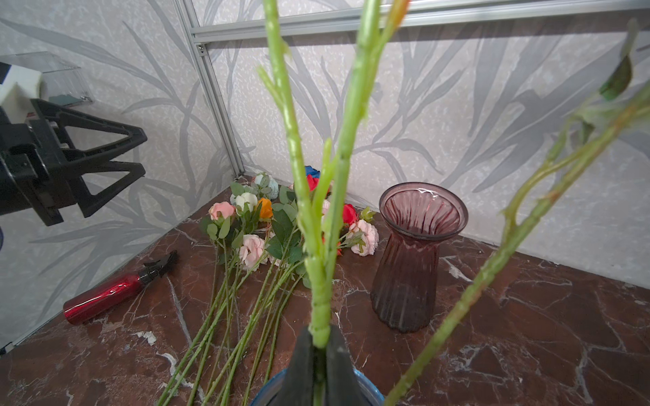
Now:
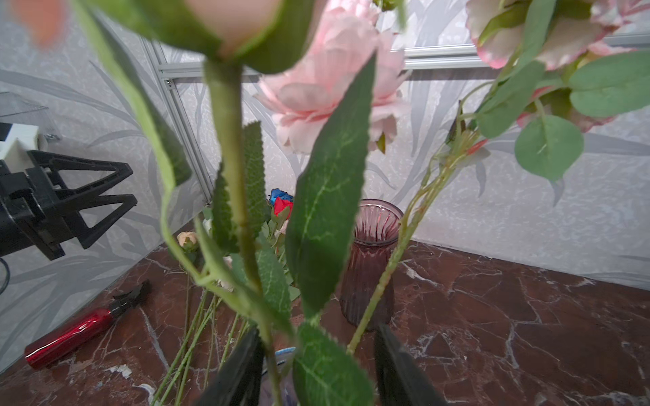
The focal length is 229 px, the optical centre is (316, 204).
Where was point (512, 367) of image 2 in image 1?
[583, 401]
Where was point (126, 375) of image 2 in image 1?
[151, 341]
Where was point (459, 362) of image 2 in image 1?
[512, 384]
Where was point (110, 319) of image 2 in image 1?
[139, 285]
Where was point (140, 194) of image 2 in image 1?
[171, 164]
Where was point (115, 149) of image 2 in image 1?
[148, 117]
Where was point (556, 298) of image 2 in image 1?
[648, 323]
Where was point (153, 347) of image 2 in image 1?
[177, 318]
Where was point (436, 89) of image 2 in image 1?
[515, 49]
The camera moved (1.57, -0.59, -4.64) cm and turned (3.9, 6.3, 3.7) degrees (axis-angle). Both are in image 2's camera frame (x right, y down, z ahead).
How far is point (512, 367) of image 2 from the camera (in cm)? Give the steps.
In image 1: (583, 401)
Lens distortion: small, but non-square pixels can throw off triangulation
Depth by eye: about 36.1 cm
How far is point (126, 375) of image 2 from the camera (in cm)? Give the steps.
In image 1: (151, 341)
Lens distortion: small, but non-square pixels can throw off triangulation
Depth by eye: about 40.0 cm
